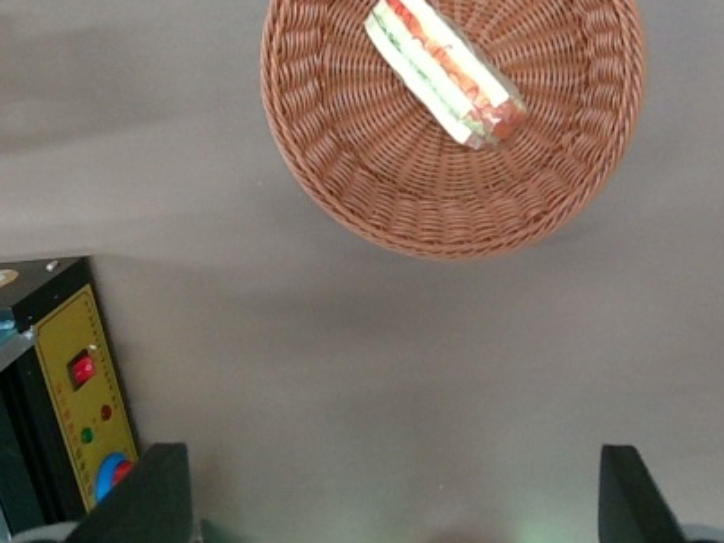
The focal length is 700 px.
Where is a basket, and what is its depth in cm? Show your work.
Location: (324, 135)
Opposite edges: (261, 62), (644, 62)
Size in pixels = 644 - 261 = 383 px
Actual size ≈ 29.1 cm
Depth = focal length * actual size / size in pixels = 700 * 29.1 / 383 = 53.2 cm
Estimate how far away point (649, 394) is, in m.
0.680
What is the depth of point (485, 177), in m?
0.601
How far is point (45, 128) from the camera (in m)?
0.604
